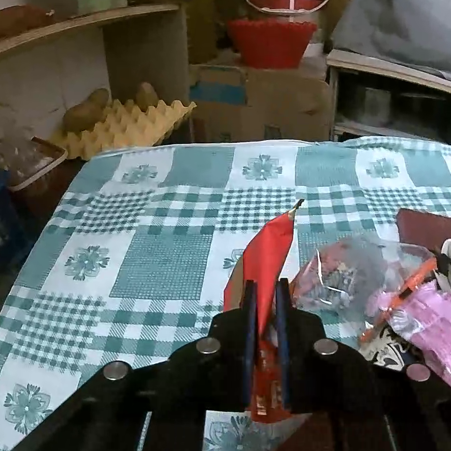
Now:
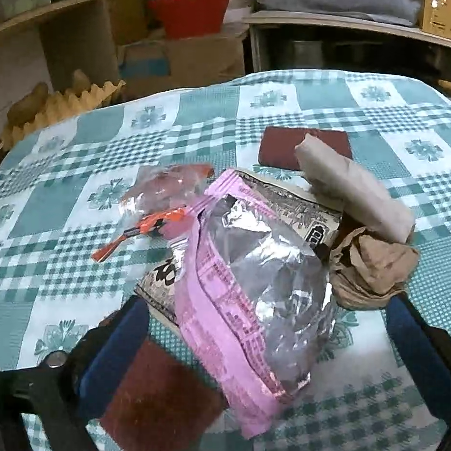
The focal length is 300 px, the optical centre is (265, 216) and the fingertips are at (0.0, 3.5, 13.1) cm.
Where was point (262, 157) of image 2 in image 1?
[403, 242]
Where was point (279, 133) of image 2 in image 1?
[415, 218]
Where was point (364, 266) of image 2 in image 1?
out of view
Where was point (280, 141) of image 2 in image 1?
[417, 228]
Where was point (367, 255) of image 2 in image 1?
out of view
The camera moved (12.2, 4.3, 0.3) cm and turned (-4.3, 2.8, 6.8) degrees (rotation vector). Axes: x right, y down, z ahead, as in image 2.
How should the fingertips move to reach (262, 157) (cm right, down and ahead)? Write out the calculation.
Same point in image 1: (403, 242)
Lens distortion: too large to triangulate
Estimated depth ≈ 26.0 cm
Right of the camera = (x - centre x) · depth / focal length = (262 - 265) · 26.0 / 300 = -0.3 cm
Down from the camera = (y - centre y) · depth / focal length = (157 - 216) · 26.0 / 300 = -5.1 cm
From the fingertips = (right, down, depth) - fingertips = (-0.3, -5.1, 26.0) - (0.0, 3.5, 13.1) = (-0.3, -8.6, 12.9) cm
Would the fingertips close on that exact spot? no
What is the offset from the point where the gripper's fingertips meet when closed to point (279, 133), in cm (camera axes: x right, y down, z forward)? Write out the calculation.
Same point in image 1: (415, 218)
Lens distortion: too large to triangulate
Estimated depth ≈ 28.2 cm
Right of the camera ≈ 1.4 cm
Down from the camera ≈ -8.0 cm
From the fingertips = (right, down, depth) - fingertips = (1.4, -8.0, 28.2) - (0.0, 3.5, 13.1) = (1.4, -11.5, 15.1) cm
Would the fingertips close on that exact spot? no
